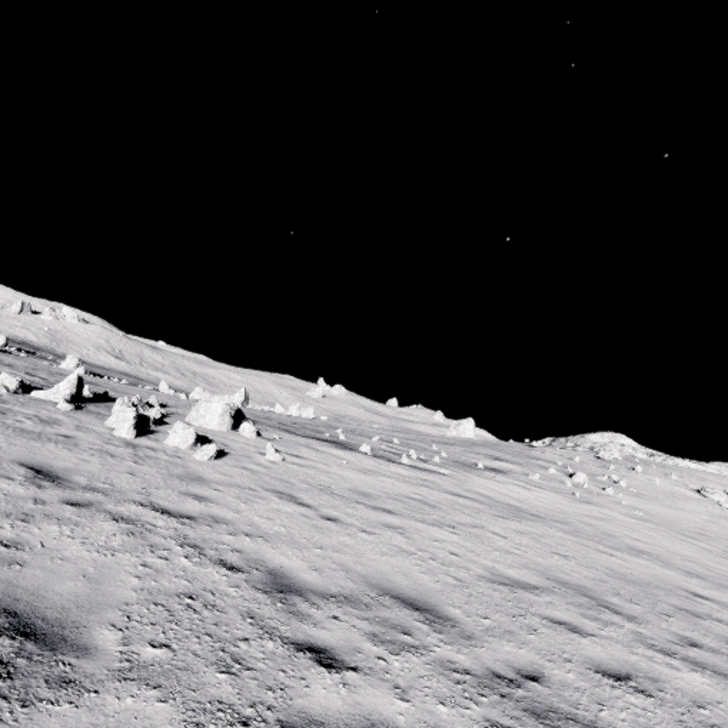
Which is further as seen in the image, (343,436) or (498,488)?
(343,436)

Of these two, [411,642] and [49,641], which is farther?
[411,642]

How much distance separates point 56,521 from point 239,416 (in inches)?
455

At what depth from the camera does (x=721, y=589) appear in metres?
11.6

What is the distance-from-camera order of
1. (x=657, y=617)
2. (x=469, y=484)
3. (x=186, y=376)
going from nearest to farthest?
1. (x=657, y=617)
2. (x=469, y=484)
3. (x=186, y=376)

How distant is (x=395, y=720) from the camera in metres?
3.63

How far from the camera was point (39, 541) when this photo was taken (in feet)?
15.4

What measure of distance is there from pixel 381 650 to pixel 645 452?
42596mm

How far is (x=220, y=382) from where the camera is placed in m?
77.5

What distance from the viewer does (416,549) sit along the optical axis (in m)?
8.00

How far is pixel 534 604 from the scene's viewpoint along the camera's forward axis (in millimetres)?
7073

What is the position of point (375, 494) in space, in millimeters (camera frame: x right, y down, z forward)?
(235, 3193, 11212)

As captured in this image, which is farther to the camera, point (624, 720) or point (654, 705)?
point (654, 705)

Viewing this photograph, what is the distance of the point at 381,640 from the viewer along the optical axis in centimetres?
476

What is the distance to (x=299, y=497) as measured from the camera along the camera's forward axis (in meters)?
9.20

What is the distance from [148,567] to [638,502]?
2200 centimetres

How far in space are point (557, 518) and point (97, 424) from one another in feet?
43.5

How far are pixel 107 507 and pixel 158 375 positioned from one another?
214ft

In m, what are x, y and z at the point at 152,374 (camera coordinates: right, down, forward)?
(-31.20, 1.64, 64.93)

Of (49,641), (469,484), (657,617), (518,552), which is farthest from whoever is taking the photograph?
(469,484)

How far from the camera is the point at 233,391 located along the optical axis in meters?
74.5

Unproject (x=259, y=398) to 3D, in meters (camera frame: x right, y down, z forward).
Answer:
(-17.90, 6.00, 76.34)

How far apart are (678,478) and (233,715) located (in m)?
33.0
